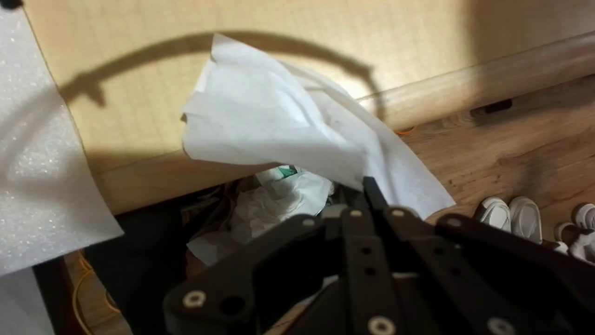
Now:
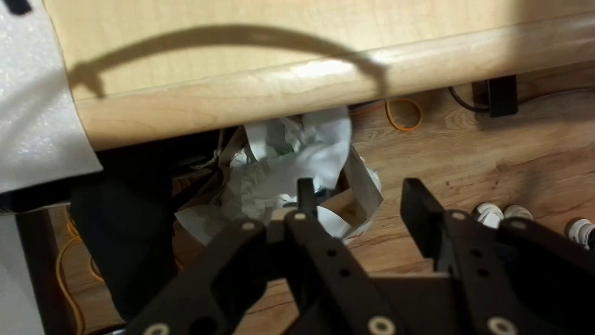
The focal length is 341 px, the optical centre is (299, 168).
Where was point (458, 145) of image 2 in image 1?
[456, 143]
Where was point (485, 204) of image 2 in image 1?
[490, 199]
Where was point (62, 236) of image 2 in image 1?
[75, 271]
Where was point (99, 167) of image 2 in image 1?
[121, 232]
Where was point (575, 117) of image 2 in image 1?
[570, 104]
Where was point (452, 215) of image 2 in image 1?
on the gripper
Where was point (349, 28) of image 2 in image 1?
[341, 79]
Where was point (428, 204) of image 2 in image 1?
on the gripper
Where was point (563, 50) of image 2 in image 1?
[544, 77]
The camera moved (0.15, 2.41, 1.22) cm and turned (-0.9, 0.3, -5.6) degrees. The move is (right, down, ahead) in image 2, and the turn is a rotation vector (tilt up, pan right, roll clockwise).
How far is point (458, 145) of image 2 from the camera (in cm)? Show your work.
Same point in image 1: (456, 143)
Lens distortion: small
Without the rotation = (456, 143) rotated by (0.9, -0.3, 5.6) degrees = (456, 153)
Disparity in y = 153 - 145 = 8 px, too small to triangulate
Depth by eye ≈ 102.7 cm
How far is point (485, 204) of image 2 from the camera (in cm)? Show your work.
Same point in image 1: (490, 199)
Lens distortion: small
Without the rotation = (490, 199) rotated by (0.9, -0.3, 5.6) degrees = (484, 212)
Disparity in y = 212 - 204 = 8 px, too small to triangulate
Depth by eye ≈ 103.2 cm
